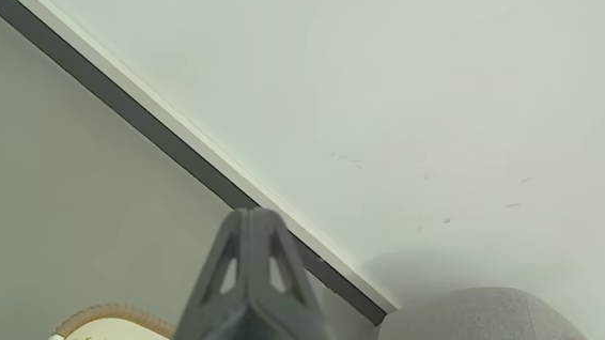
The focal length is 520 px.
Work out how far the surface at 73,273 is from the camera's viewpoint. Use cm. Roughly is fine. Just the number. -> 57
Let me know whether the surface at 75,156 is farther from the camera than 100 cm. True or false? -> False.
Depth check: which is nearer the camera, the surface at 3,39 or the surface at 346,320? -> surface at 3,39
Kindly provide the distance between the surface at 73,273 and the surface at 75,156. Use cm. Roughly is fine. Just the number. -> 17
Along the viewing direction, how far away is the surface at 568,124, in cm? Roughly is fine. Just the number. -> 72
